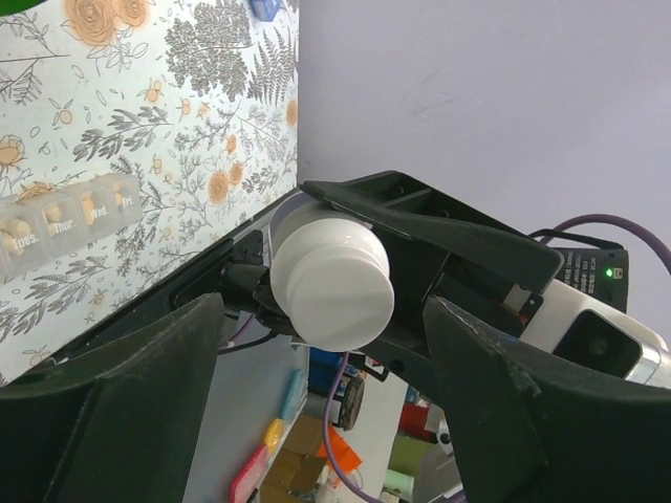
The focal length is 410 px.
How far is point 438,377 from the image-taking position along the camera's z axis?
0.430 feet

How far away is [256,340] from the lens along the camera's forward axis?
67.5 centimetres

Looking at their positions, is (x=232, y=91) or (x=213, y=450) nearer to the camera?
(x=232, y=91)

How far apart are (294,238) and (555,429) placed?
0.366ft

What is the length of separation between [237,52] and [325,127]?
0.24m

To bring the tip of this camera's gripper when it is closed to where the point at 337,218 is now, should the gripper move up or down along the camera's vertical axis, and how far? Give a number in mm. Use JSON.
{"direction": "up", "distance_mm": 33}

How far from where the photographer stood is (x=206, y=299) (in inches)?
5.30

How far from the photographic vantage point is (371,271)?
14.6 centimetres

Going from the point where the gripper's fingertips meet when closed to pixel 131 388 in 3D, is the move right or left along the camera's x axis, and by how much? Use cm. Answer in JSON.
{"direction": "left", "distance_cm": 3.7}

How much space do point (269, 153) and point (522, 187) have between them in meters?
0.38

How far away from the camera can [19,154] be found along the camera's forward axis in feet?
0.86

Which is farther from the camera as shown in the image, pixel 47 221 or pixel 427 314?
pixel 47 221

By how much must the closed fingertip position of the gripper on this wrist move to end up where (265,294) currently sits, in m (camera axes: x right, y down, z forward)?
(-0.027, 0.001, 0.043)

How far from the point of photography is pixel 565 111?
1.844 ft

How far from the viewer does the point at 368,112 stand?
0.65 meters

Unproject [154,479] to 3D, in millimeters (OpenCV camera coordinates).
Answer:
(-39, 50, 92)

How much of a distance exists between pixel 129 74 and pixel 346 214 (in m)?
0.26

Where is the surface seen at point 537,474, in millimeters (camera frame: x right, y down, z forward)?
(37, 38, 71)

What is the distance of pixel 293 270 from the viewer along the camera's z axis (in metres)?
0.15

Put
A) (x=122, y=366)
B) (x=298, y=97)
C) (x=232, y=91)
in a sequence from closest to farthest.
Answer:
(x=122, y=366)
(x=232, y=91)
(x=298, y=97)

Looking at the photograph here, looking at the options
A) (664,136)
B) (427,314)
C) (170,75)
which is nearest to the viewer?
(427,314)

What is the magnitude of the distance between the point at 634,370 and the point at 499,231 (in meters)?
0.08

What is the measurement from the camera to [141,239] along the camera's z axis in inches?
14.97

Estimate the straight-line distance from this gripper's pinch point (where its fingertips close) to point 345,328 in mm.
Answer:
12

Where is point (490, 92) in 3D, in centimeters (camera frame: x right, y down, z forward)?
(23.4, -23.3, 58.6)

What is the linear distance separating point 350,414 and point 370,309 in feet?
8.38

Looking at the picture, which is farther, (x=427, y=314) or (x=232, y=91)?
(x=232, y=91)
